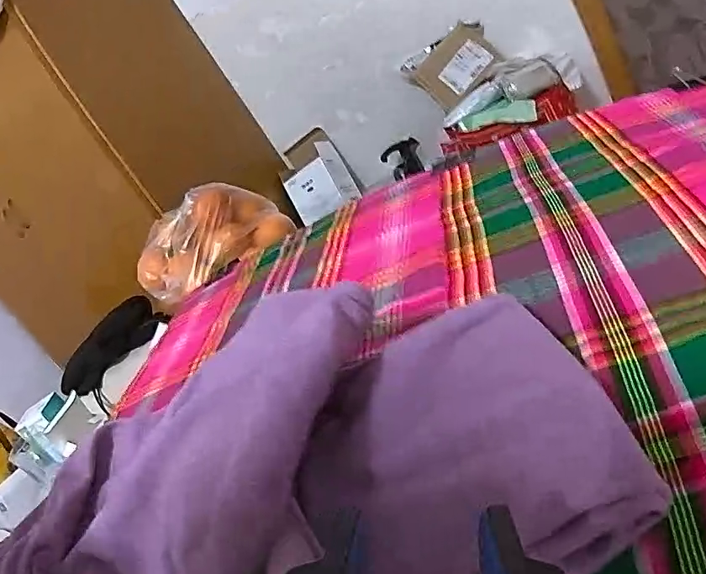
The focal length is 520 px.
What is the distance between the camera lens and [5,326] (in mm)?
1433

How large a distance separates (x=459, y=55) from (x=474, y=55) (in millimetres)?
39

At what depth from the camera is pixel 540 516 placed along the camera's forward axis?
0.474 feet

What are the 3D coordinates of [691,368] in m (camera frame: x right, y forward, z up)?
(0.141, 0.181, -0.029)

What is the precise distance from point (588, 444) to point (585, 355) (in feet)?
0.265

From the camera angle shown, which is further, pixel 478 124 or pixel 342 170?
pixel 342 170

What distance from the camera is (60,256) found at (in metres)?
1.222

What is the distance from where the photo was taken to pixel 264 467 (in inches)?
6.95

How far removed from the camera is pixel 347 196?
1453 millimetres

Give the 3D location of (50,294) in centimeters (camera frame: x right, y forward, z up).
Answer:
(-88.7, 132.6, 2.0)

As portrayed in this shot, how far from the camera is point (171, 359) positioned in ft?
1.777

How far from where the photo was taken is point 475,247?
361 mm

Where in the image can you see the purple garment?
(345, 469)

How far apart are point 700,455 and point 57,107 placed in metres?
1.229

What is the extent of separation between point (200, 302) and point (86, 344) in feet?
1.373

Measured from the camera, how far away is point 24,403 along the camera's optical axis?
55.37 inches

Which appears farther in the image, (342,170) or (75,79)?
(342,170)

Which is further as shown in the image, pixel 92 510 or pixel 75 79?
pixel 75 79
